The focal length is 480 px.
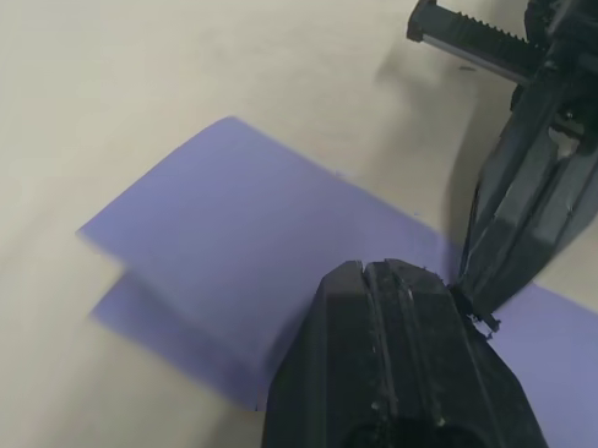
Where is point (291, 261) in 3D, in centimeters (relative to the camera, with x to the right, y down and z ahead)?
(-0.2, 0.8, 10.7)

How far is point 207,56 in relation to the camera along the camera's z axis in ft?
0.529

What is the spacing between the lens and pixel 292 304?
101 mm

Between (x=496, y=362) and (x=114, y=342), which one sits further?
(x=114, y=342)

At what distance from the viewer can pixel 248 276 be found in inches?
4.09

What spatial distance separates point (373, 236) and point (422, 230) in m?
0.015

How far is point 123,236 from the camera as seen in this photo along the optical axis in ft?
0.373

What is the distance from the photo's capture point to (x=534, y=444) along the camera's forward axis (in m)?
0.054

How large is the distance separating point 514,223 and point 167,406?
82 mm

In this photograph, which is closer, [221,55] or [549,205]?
[549,205]

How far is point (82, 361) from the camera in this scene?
0.346ft

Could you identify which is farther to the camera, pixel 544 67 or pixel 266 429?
pixel 544 67

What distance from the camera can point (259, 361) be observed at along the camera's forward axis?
96 millimetres

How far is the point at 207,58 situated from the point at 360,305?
0.391 feet

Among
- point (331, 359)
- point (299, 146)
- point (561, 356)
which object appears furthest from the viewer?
point (299, 146)

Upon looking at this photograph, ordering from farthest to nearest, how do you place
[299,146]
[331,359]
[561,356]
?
1. [299,146]
2. [561,356]
3. [331,359]

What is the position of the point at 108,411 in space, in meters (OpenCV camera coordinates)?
(-0.039, 0.038, 0.100)

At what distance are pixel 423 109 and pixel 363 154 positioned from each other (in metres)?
0.031

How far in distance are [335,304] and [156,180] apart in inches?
2.69

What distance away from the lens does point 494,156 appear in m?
0.111

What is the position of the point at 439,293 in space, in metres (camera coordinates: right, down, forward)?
(0.021, 0.010, 0.071)

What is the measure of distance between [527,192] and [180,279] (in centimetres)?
7.7

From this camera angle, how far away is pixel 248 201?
11.8 cm
